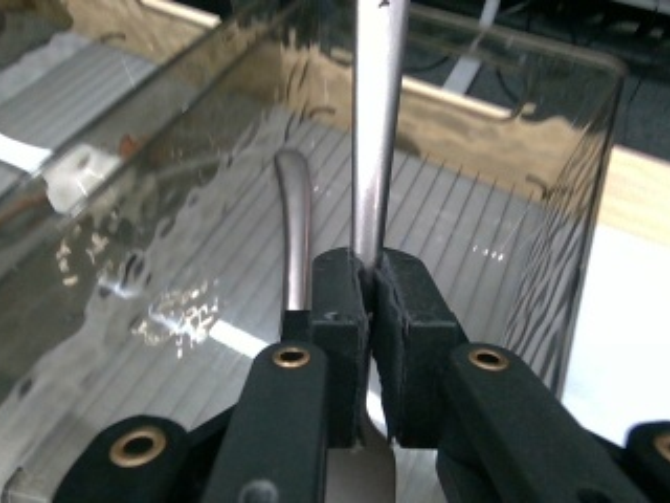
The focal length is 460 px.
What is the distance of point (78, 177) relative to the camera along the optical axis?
0.168m

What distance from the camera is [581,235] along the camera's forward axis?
0.157 metres

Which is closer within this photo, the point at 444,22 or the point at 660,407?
the point at 660,407

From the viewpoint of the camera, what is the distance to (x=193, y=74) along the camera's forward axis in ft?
0.667

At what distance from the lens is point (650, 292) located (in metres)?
0.224

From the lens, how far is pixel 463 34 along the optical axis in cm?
21.7

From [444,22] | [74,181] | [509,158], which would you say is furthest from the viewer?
[509,158]

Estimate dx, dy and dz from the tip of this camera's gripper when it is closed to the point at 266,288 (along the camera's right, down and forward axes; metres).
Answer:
(-0.037, 0.011, 0.101)

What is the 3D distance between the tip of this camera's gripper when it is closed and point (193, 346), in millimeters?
111

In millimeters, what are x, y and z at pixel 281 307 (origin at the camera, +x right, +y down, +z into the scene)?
(-25, 25, 208)

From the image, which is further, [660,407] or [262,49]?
[262,49]

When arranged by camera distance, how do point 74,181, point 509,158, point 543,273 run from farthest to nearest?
point 509,158 > point 543,273 > point 74,181

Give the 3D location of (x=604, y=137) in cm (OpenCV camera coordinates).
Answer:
(10.7, -4.6, 18.5)

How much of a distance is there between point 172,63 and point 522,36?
0.511 ft

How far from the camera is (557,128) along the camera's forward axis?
0.228m

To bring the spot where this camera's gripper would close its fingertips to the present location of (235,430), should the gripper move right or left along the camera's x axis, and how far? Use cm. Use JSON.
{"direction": "left", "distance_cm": 1.6}

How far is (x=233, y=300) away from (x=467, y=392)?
15.9cm

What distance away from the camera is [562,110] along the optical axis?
0.221m

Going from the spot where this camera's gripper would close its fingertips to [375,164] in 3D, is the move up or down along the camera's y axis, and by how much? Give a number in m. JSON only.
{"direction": "up", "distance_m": 0.023}

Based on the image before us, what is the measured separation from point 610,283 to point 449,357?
19.4 cm

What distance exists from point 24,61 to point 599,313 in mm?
364

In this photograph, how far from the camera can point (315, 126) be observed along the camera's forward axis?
0.918 feet

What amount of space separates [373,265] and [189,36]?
10.51 inches

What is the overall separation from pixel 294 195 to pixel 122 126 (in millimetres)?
93

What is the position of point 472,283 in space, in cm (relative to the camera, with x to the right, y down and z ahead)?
(6.6, 1.6, 22.3)

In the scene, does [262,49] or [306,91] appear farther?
[306,91]

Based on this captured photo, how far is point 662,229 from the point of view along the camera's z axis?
0.889 feet
